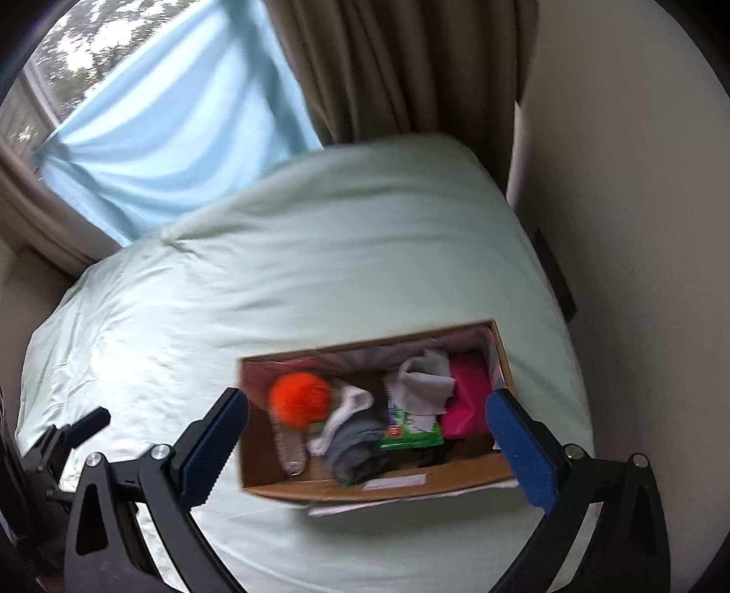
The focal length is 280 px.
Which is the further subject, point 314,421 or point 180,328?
point 180,328

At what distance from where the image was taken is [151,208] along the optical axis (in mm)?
894

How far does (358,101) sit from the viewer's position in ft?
1.70

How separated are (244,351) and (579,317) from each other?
0.70 metres

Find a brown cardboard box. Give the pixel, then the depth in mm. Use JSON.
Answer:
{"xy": [411, 491], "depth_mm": 230}

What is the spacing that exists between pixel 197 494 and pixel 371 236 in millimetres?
476

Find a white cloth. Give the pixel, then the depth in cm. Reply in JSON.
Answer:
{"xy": [349, 408], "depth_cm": 30.4}

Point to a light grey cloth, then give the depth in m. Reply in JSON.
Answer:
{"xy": [422, 381], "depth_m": 0.296}

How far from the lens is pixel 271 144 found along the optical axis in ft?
2.61

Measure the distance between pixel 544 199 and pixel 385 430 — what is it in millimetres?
635

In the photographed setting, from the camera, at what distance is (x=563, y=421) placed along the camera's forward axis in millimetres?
283

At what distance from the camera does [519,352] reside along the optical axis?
0.34 metres

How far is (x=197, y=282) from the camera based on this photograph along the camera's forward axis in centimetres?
56.8

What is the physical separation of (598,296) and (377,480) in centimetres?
52.7

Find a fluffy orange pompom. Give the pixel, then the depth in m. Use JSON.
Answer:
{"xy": [299, 398], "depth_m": 0.299}

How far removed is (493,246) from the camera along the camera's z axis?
0.43m

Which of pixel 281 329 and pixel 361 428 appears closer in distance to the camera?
pixel 361 428

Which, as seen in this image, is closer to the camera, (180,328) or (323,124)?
(180,328)

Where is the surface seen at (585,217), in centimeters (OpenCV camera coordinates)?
(44.1, -19.0, 41.0)

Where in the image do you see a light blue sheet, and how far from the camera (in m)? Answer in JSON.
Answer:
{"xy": [160, 132], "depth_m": 0.625}

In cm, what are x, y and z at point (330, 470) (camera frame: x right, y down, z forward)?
(-4.0, 18.0, 28.2)

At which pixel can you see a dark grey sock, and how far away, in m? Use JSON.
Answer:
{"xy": [356, 440], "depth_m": 0.287}

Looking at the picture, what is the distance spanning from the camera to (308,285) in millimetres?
480
